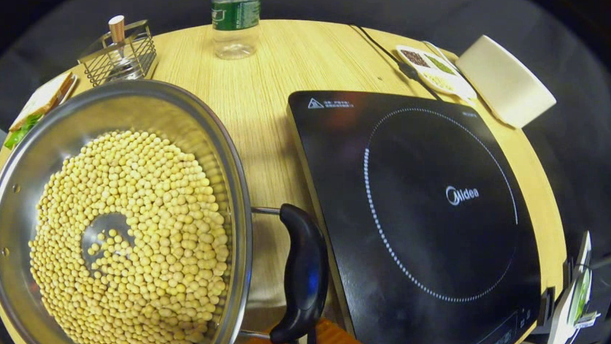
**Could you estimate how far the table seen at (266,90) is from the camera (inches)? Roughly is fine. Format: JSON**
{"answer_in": 10}

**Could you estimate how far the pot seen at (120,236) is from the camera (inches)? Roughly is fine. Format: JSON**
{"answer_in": 5}

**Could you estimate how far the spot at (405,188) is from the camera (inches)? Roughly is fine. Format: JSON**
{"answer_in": 6}

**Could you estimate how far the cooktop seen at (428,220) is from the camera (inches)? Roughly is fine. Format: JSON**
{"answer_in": 6}

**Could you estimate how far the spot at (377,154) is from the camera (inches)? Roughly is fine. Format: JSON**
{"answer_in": 7}

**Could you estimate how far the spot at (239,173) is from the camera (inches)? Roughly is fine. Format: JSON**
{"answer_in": 5}

